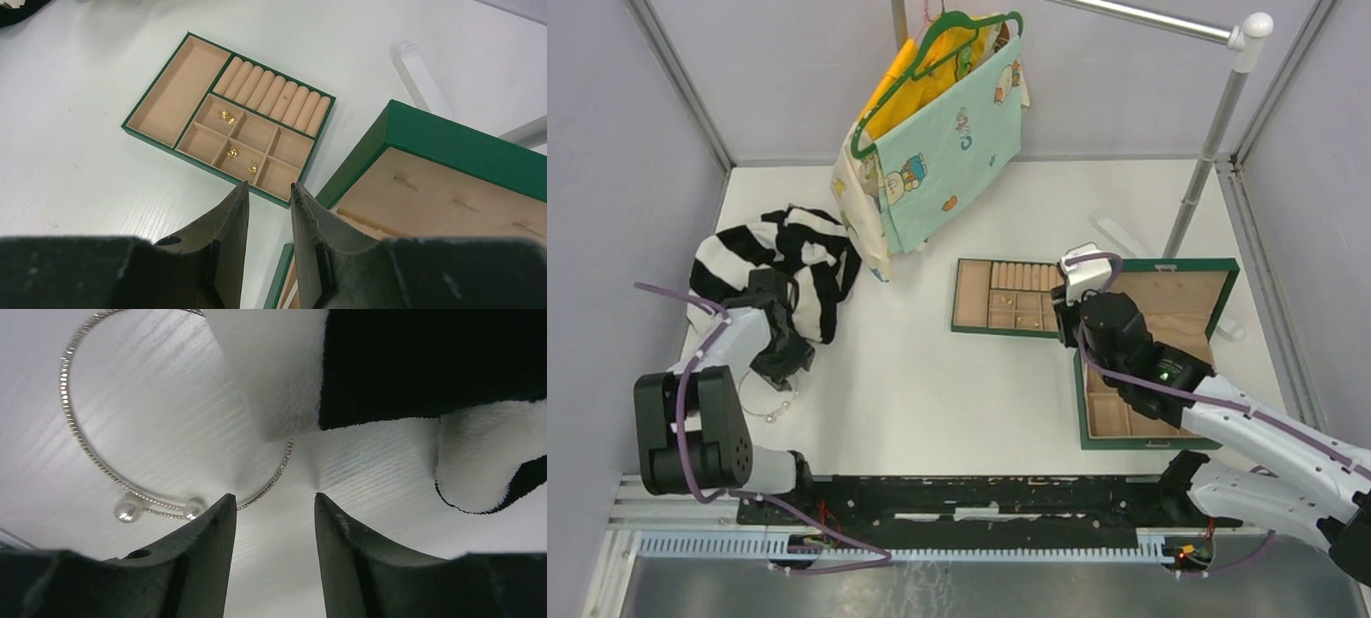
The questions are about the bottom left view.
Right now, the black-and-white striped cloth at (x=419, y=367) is 10.2 cm from the gripper tips.
